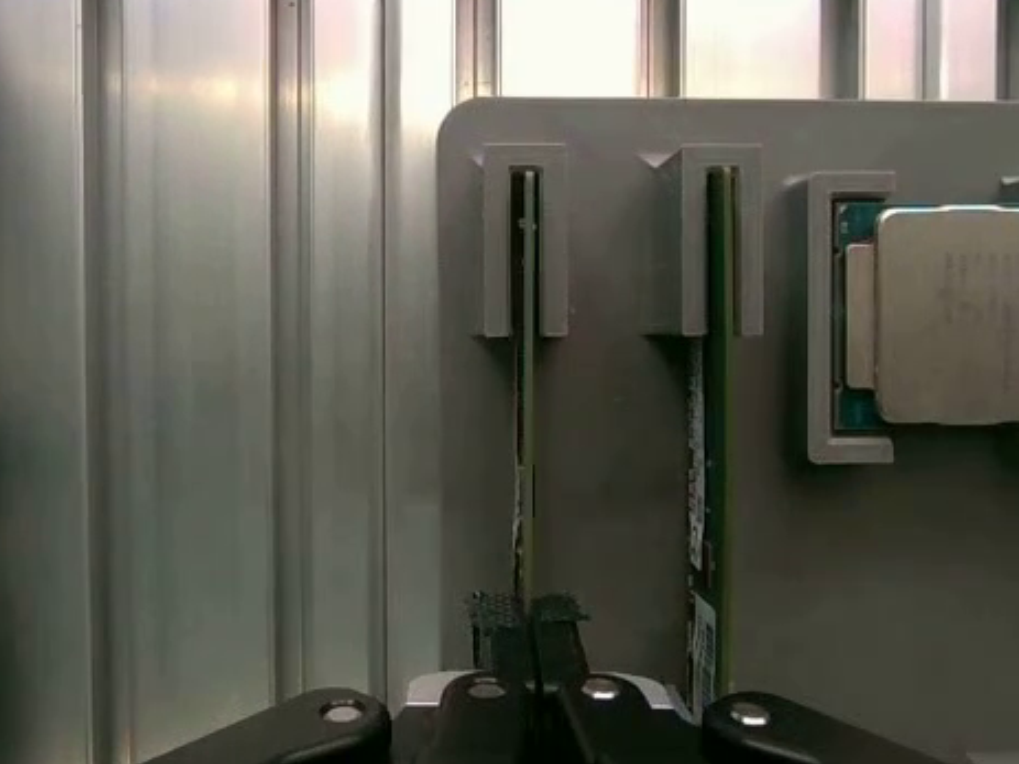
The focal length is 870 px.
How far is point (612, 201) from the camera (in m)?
0.181
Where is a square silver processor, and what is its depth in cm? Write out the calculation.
Pixel: (967, 274)
Edge pixels: (970, 208), (970, 423)
Span in the image = 423 - 208 = 215 px
True span: about 4.3 cm
Depth = focal length * true span / span in the image = 870 * 4.3 / 215 = 17.4 cm
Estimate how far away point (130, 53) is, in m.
0.184
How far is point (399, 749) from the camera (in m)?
0.101
